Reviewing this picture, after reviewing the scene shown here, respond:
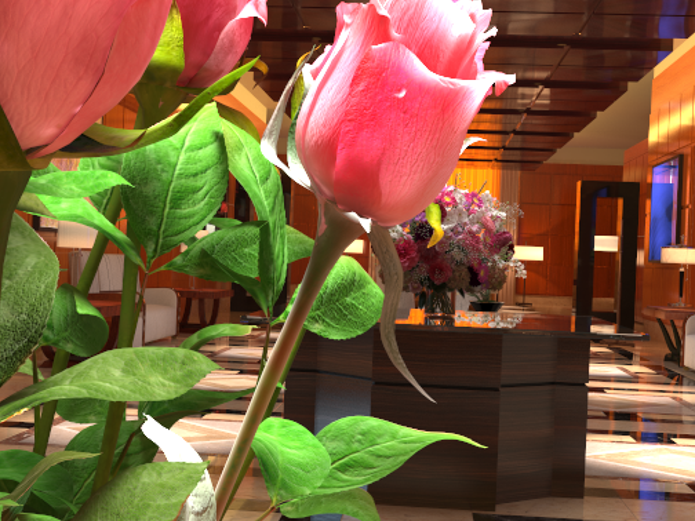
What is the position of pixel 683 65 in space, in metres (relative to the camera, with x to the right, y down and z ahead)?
(4.59, -2.67, 16.85)

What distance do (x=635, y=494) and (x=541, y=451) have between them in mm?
541

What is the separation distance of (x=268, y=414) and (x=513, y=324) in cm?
479

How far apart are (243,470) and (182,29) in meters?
0.14

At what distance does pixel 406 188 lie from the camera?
29cm

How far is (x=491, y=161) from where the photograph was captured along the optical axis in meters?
27.2

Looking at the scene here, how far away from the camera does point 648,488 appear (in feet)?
18.4

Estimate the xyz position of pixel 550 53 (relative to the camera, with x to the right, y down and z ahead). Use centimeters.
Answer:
(217, -222, 1311)

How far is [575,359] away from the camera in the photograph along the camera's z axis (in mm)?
5299

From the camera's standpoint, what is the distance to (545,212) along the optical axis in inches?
1273

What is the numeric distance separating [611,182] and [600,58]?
25.2 ft

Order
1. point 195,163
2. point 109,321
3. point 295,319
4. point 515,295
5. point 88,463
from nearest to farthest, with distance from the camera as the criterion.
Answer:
point 295,319, point 195,163, point 88,463, point 109,321, point 515,295

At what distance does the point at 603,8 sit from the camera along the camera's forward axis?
10792 mm

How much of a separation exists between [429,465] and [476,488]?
0.21 m

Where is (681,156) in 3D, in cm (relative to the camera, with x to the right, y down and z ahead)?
(447, -139, 1646)

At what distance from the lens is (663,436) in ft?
24.4

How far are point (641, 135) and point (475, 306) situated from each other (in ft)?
61.6

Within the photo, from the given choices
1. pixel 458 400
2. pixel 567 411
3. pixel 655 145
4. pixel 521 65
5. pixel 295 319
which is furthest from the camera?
pixel 655 145

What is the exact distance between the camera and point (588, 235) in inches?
819

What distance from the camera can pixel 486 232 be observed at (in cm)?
549

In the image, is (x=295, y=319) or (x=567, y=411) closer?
(x=295, y=319)

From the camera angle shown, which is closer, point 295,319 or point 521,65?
point 295,319

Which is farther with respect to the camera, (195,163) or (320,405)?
(320,405)
